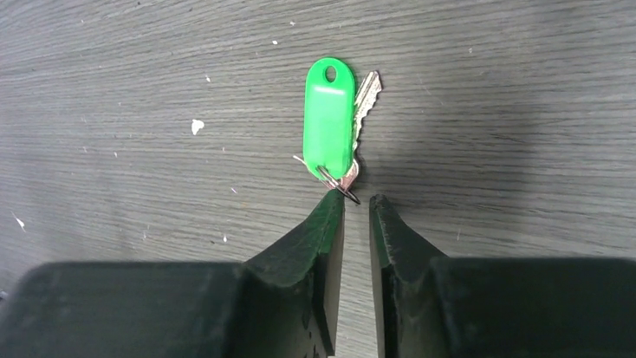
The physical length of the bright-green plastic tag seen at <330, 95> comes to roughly 4 cm.
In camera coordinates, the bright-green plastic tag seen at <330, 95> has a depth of 14 cm.
